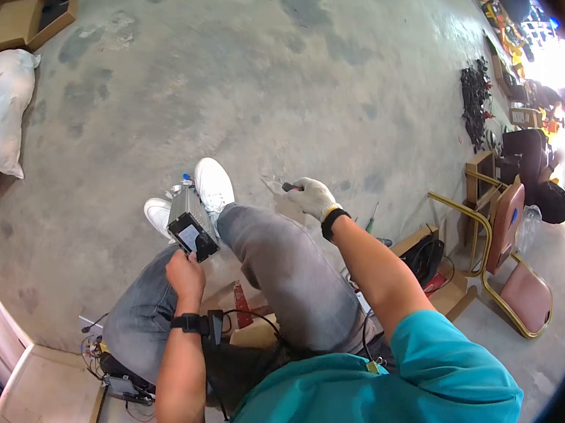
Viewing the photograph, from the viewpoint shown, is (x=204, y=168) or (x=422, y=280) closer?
(x=204, y=168)

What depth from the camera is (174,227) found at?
433 mm

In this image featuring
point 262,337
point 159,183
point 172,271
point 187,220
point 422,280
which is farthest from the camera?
point 422,280

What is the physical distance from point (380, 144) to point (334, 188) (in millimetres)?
252

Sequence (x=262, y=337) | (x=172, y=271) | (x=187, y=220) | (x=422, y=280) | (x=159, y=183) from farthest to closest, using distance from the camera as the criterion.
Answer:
(x=422, y=280) > (x=159, y=183) > (x=262, y=337) > (x=187, y=220) > (x=172, y=271)

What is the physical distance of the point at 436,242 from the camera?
2.862ft

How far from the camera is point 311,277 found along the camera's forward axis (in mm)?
287

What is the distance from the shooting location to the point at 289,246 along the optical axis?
289mm

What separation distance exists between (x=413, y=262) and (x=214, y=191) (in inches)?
35.30

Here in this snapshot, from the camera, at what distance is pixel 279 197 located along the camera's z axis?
29.56 inches

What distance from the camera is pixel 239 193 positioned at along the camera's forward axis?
71.5 cm

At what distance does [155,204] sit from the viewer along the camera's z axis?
2.001 feet

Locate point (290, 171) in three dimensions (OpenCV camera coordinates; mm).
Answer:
(28, -131, 748)

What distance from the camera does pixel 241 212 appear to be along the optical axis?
0.47 metres

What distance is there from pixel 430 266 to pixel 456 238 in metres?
0.32

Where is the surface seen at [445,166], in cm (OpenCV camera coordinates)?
(79.0, -21.2, 86.6)

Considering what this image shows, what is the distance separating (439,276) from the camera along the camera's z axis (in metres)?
0.89

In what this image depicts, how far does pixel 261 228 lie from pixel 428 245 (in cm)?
90.4

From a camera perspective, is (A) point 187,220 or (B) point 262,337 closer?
(A) point 187,220

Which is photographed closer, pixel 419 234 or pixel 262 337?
pixel 262 337

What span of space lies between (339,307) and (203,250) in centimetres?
31.5

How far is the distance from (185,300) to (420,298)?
380 mm

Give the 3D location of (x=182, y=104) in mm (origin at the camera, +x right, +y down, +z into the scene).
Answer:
(-290, -323, 572)
